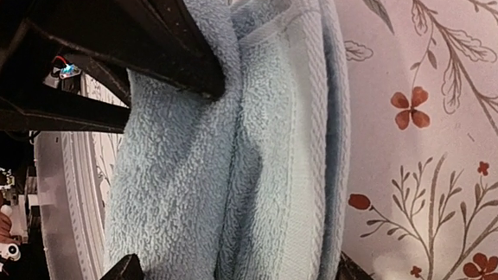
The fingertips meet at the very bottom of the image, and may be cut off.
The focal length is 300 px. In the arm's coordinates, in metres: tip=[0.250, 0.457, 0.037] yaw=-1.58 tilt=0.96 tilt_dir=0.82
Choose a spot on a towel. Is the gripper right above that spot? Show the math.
Towel: pixel (223, 187)
Spot straight below the gripper: (251, 259)
Gap right in the picture ≈ -0.011 m
Gap up in the picture ≈ 0.027 m
Picture right, in the arm's axes = (cos(yaw), sin(yaw)) = (cos(-1.58), sin(-1.58)) = (-0.009, -1.000)
Picture up, in the arm's axes = (-sin(yaw), cos(yaw)) = (1.000, -0.009)
Move = gap right × picture right + gap up × picture up = -0.011 × (-0.009, -1.000) + 0.027 × (1.000, -0.009) = (0.027, 0.011) m
Target = tip + move = (0.250, 0.457) + (0.027, 0.011) = (0.277, 0.468) m
Distance to move = √(0.027² + 0.011²) = 0.029 m
Lined up (within 0.02 m)? 0.029 ≥ 0.02, so no
